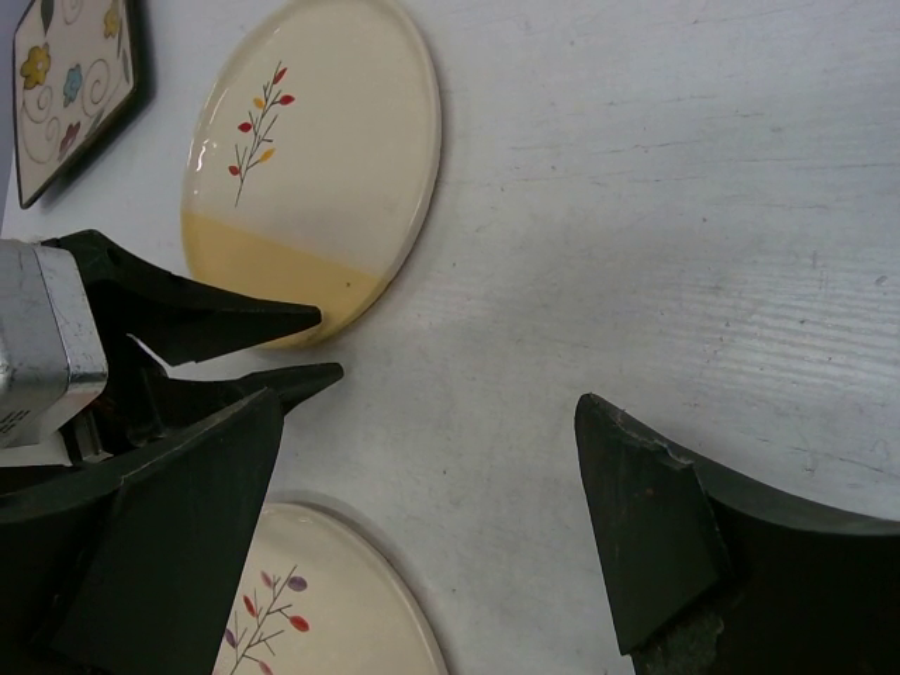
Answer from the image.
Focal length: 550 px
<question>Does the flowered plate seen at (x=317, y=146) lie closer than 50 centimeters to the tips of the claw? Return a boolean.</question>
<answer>True</answer>
